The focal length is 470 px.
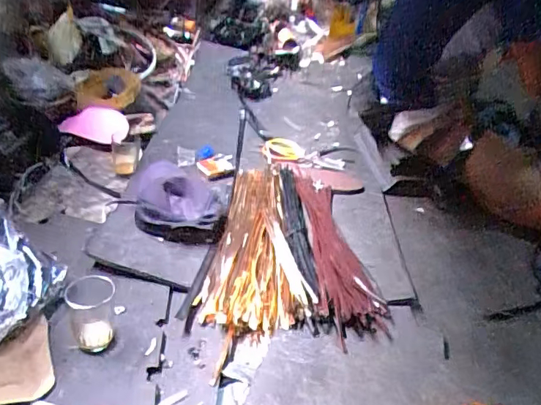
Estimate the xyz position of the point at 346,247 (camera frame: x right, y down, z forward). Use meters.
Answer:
(0.156, 0.092, 0.975)

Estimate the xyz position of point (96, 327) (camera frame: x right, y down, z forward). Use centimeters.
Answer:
(-25.1, 18.0, 68.2)

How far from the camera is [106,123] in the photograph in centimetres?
116.6

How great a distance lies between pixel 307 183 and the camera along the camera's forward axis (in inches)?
46.04

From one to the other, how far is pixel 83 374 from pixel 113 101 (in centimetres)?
89.1

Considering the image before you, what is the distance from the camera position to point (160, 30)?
1862mm

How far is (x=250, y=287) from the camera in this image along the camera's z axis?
2.652ft

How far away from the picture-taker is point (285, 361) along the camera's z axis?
704mm

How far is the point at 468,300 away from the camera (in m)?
0.844

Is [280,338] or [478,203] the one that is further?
[478,203]

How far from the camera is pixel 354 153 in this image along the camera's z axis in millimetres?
1311

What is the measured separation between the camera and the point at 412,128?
1.107 metres

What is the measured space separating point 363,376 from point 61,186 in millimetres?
762

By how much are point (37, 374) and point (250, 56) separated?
1284mm

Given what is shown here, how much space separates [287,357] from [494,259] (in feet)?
1.601

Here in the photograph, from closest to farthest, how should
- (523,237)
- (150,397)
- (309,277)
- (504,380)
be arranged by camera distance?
(150,397) → (504,380) → (309,277) → (523,237)

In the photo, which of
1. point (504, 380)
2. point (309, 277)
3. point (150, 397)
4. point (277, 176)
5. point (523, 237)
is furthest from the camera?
point (277, 176)

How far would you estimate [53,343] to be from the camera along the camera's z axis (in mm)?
696

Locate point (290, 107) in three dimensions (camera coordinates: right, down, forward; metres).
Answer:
(0.068, -0.314, 1.571)

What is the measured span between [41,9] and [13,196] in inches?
31.58

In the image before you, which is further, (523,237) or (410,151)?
(410,151)

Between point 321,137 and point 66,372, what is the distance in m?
0.961
